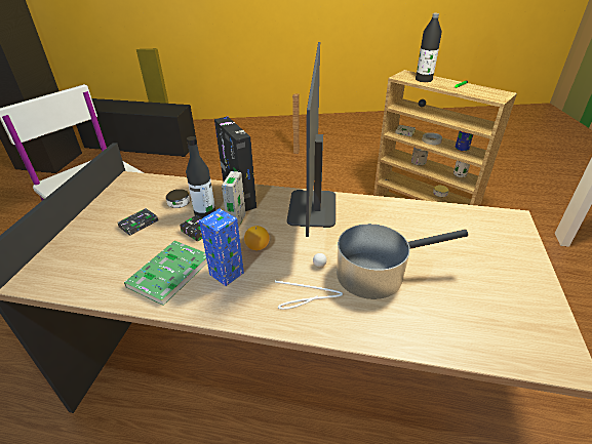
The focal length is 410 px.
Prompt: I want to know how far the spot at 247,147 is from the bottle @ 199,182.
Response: 20cm

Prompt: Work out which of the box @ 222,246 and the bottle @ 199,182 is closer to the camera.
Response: The box

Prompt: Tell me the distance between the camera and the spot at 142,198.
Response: 155cm

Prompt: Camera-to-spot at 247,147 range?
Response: 134cm

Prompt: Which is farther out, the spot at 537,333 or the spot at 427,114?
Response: The spot at 427,114

